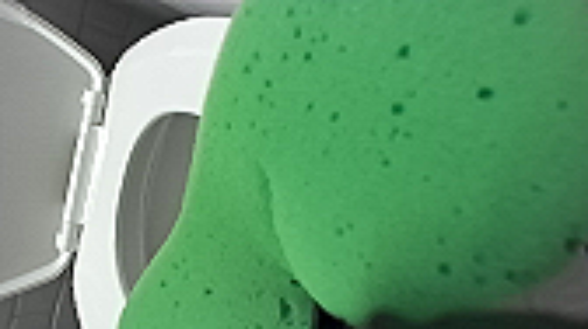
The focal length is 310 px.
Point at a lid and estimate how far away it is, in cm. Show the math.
Position in the image: (50, 78)
Edges: (52, 29), (52, 278)
Span in pixels = 278 - 29 = 249 px
Actual span: about 30.3 cm
Depth = focal length * actual span / span in pixels = 310 * 30.3 / 249 = 37.7 cm
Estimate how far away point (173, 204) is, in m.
0.409
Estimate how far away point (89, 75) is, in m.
0.376
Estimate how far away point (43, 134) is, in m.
0.363
